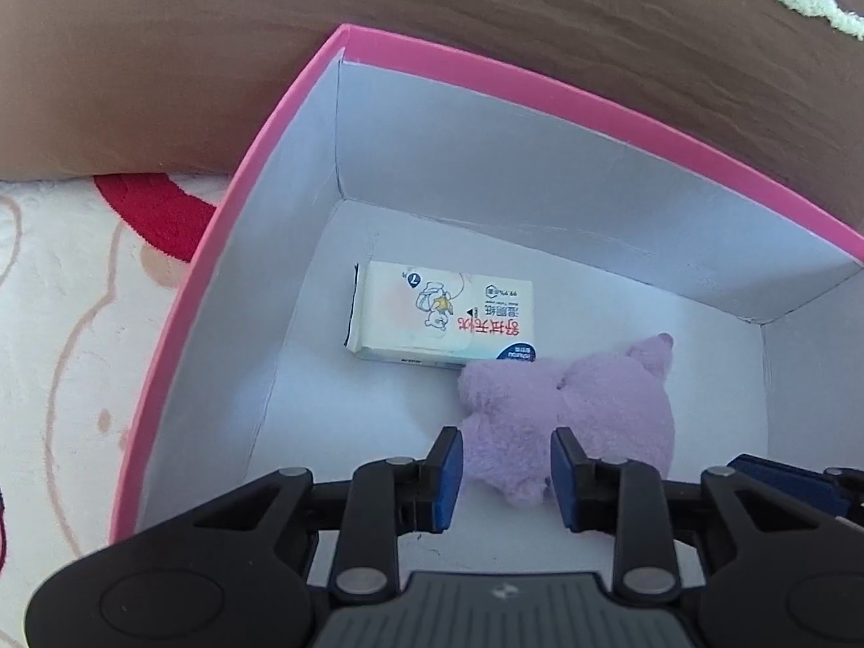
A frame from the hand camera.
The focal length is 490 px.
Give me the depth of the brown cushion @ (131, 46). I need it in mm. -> 140 mm
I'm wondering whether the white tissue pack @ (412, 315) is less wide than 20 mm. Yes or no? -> No
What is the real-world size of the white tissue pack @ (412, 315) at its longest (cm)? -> 8.0 cm
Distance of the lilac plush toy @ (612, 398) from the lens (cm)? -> 19.9 cm
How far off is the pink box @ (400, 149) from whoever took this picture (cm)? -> 20.2 cm
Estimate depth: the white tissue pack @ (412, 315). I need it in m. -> 0.206 m
